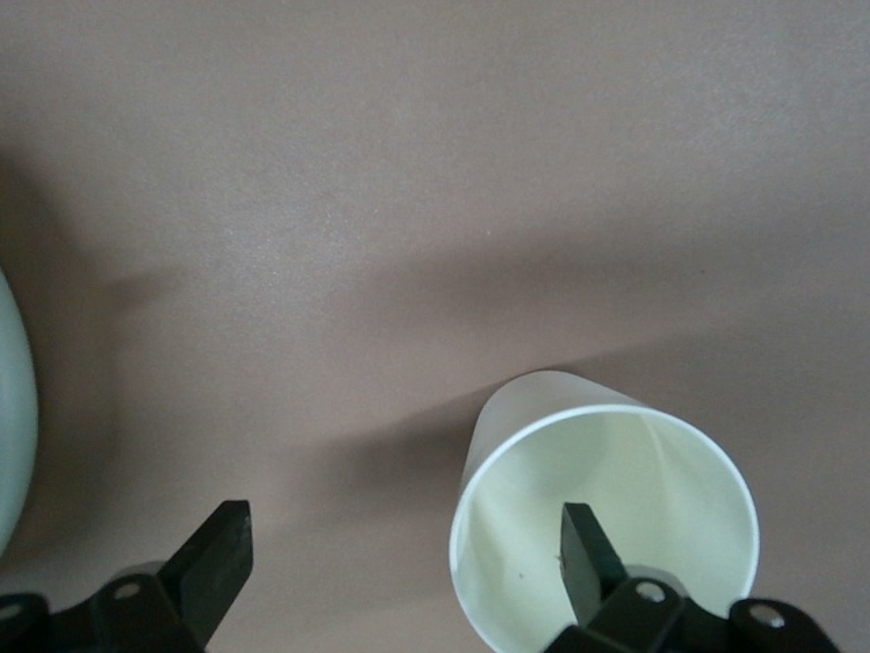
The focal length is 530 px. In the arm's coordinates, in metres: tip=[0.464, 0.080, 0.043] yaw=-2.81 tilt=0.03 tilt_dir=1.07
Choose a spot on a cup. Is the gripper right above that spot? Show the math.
Cup: at (558, 438)
Where the gripper would land: (417, 471)
Offset right in the image ≈ 0.057 m
Offset up in the image ≈ 0.014 m
Image right, in the arm's axes = (cos(yaw), sin(yaw)) = (cos(-2.81), sin(-2.81)) = (-0.946, -0.326)
Image up, in the arm's axes = (-sin(yaw), cos(yaw)) = (0.326, -0.946)
Move = offset right × image right + offset up × image up = 0.057 × (-0.946, -0.326) + 0.014 × (0.326, -0.946) = (-0.049, -0.032) m
New position = tip + move = (0.464, 0.080) + (-0.049, -0.032) = (0.415, 0.048) m
Length of the move = √((-0.049)² + (-0.032)²) = 0.059 m
Lined up (within 0.02 m)? 0.059 ≥ 0.02, so no
